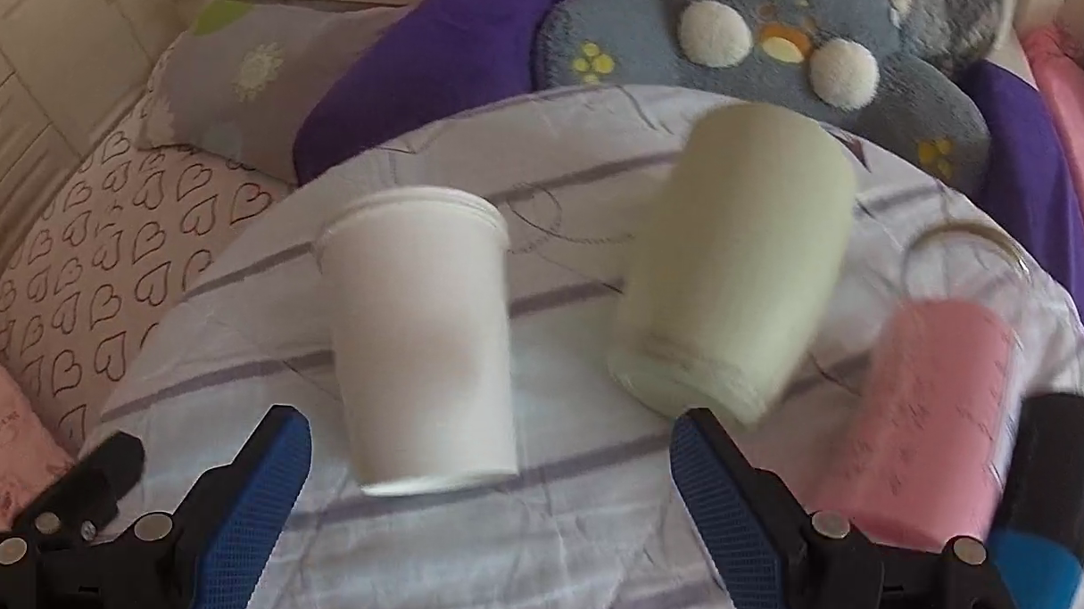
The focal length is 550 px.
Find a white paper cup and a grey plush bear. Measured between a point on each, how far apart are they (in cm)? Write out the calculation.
White paper cup: pixel (410, 262), depth ≈ 17.2 cm
Grey plush bear: pixel (757, 4), depth ≈ 57.5 cm
Gap across the image ≈ 49.6 cm
Depth gap = 57.5 − 17.2 = 40.3 cm
Distance = √(gap across the image² + depth gap²) = √(49.6² + 40.3²) = 63.9 cm
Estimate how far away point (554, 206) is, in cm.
25.5
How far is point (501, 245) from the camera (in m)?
0.196
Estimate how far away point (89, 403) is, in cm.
71.8
